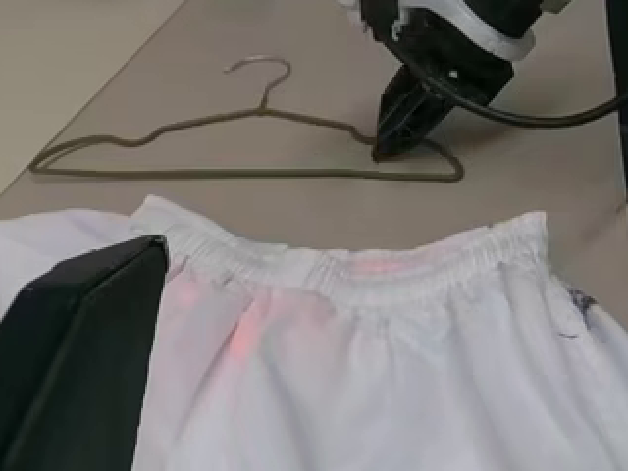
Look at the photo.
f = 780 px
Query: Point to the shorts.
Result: column 367, row 418
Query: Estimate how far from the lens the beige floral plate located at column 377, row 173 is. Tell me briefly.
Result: I can't tell, because I don't see any beige floral plate.
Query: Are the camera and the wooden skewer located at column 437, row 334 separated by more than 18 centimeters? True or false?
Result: I can't find the wooden skewer in this picture.
